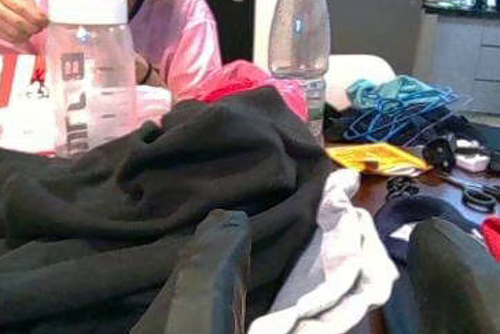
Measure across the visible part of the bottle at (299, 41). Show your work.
Actual size ≈ 7.4 cm
Edge pixels: (269, 39), (329, 44)
Size in pixels = √((329 − 269)² + (44 − 39)²) = 60 px
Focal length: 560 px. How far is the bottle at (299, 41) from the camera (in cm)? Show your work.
Distance = focal length × actual size / size in pixels = 560 × 7.4 / 60 = 69.1 cm
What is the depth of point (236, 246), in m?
0.094
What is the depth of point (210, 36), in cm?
102.8
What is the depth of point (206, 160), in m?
0.278
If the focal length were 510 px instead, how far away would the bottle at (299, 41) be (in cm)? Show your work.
Distance = focal length × actual size / size in pixels = 510 × 7.4 / 60 = 62.9 cm
